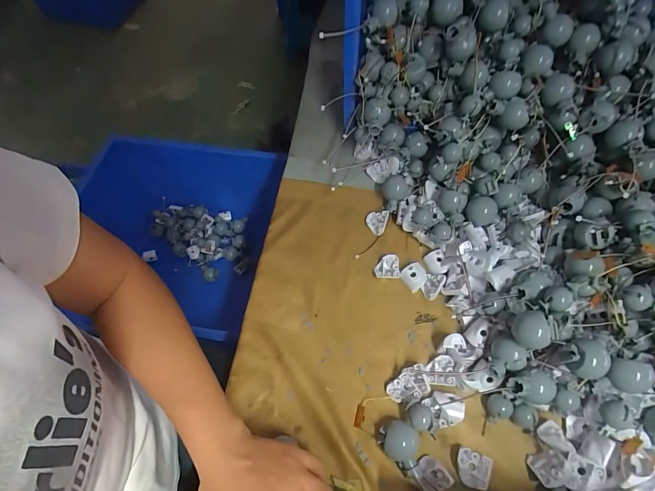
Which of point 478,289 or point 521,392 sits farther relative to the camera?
point 478,289

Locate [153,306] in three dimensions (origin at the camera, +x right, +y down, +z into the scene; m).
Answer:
(-0.166, 0.058, 0.340)

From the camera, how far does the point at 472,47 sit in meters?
0.472

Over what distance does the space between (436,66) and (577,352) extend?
42.9cm

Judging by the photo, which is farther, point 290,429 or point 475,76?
point 475,76

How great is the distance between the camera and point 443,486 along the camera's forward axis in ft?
1.104

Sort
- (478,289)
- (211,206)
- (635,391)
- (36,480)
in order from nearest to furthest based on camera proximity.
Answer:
(36,480) < (635,391) < (478,289) < (211,206)

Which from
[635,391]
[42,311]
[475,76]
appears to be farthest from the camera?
[475,76]

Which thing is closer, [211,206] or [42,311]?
[42,311]

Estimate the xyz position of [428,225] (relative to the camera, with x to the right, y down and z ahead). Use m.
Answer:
(0.132, -0.026, 0.471)

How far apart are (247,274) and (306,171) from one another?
37.7cm

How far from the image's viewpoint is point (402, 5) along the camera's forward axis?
0.493 m

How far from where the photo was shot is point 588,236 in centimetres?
40.7

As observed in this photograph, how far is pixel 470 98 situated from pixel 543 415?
1.264 ft

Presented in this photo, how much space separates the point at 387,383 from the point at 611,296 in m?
0.246

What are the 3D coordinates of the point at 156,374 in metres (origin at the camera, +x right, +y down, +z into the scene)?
(-0.153, 0.116, 0.316)

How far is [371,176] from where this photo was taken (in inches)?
21.31

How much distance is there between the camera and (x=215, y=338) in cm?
57.0

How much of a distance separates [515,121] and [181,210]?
86.0cm

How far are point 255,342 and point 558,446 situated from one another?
0.331 m

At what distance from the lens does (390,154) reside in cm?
52.4

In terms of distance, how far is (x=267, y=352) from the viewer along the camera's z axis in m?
0.413

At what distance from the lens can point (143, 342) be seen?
12.62 inches
